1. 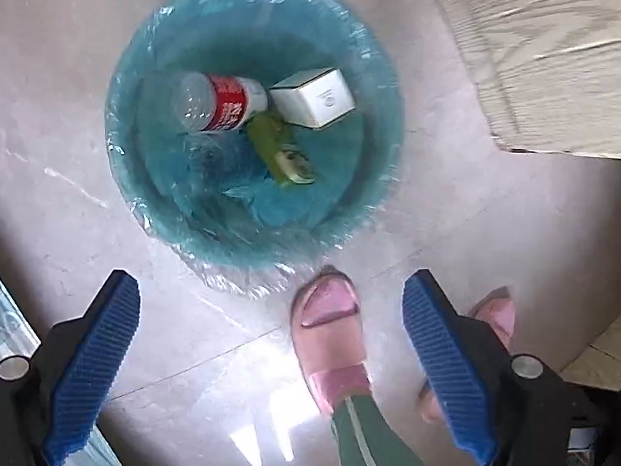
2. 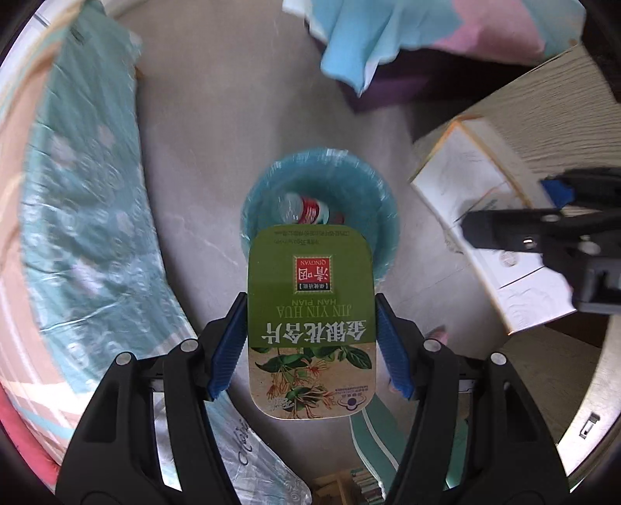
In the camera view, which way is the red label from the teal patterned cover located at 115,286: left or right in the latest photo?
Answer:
Right
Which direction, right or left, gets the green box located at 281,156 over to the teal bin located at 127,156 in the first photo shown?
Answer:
Left
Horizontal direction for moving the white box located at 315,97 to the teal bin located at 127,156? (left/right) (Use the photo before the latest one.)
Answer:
Left
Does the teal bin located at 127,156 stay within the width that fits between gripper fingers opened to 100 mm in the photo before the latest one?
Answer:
No
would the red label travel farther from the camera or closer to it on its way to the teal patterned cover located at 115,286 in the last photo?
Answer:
Farther
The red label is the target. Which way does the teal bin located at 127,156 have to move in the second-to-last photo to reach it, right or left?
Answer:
Right
